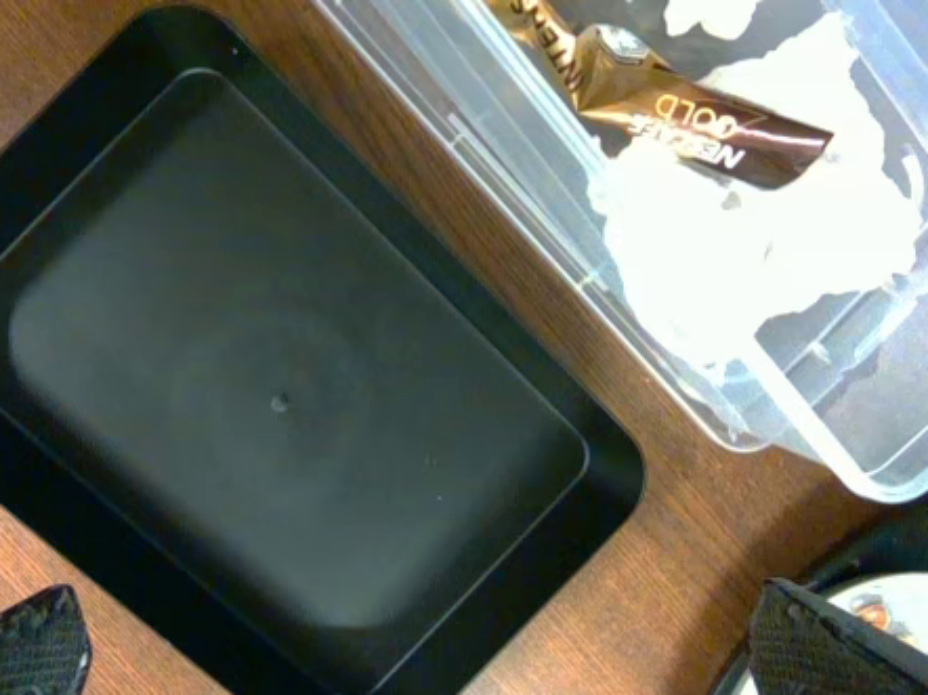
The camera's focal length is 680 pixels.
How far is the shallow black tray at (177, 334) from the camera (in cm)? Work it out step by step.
Physical size ≈ 19.3 cm
Edge pixels: (84, 568), (422, 230)
Size in pixels = √((422 - 84)² + (568 - 230)²) = 478 px
Distance = focal length × physical size / size in pixels = 680 × 19.3 / 478 = 27.5 cm
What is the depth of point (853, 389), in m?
0.323
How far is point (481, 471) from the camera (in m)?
0.315
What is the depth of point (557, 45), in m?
0.273
